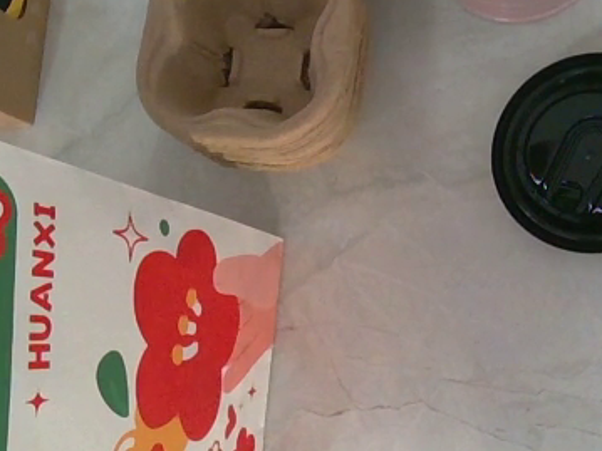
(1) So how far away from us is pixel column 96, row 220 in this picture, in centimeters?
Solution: Roughly 22.8 cm from the viewpoint.
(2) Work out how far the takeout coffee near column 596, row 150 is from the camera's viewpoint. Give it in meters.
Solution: Around 0.307 m.
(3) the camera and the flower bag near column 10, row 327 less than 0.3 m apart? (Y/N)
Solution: Y
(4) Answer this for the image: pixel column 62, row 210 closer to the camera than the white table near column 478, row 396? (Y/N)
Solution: Y
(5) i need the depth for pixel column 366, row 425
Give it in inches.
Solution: Roughly 13.7 in.
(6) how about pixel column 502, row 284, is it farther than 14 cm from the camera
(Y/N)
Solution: Y
